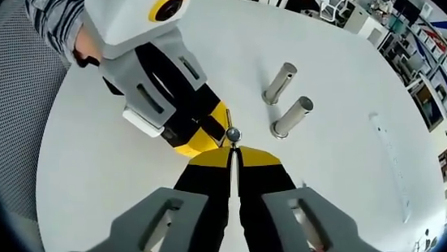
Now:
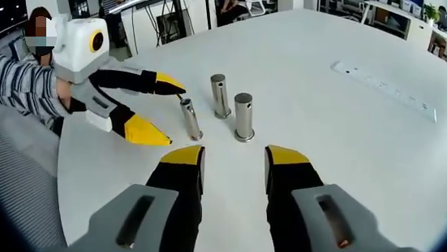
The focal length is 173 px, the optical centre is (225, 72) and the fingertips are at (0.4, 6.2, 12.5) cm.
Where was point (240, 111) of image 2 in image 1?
[296, 113]
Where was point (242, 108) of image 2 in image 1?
[300, 111]
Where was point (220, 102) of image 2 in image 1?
[276, 87]
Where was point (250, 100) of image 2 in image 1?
[310, 109]
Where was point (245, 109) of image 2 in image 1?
[301, 113]
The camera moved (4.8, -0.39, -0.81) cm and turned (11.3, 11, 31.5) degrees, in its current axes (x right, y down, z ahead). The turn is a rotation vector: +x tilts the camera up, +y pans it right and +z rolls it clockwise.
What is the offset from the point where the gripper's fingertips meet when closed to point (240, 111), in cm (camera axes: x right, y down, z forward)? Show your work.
Match in image 1: (296, 113)
Lens distortion: too large to triangulate
Estimated depth ≈ 18.6 cm
Right of the camera ≈ 1.7 cm
Down from the camera ≈ 4.4 cm
Offset = (right, down, depth) - fingertips = (1.7, 4.4, 18.6) - (0.4, 6.2, 12.5) = (1.3, -1.8, 6.1) cm
Would the fingertips close on that exact spot? no
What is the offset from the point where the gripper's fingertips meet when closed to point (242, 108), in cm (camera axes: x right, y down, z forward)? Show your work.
Match in image 1: (300, 111)
Lens distortion: too large to triangulate
Estimated depth ≈ 18.3 cm
Right of the camera = (x - centre x) × depth / focal length = (242 - 225) × 18.3 / 173 = 1.8 cm
Down from the camera = (y - centre y) × depth / focal length = (108 - 72) × 18.3 / 173 = 3.8 cm
Offset = (right, down, depth) - fingertips = (1.8, 3.8, 18.3) - (0.4, 6.2, 12.5) = (1.4, -2.4, 5.8) cm
Would the fingertips close on that exact spot? no
